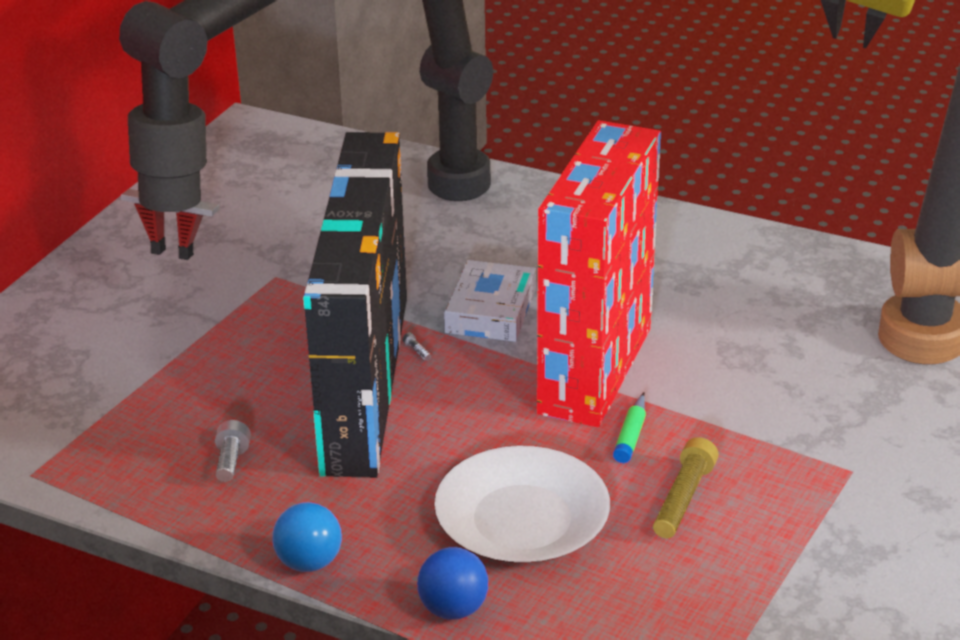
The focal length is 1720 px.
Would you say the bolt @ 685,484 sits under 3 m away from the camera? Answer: yes
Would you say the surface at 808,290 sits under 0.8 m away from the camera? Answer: no
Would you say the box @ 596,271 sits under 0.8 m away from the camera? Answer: no
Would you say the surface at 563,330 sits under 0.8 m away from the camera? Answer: no
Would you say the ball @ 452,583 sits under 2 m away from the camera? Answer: yes
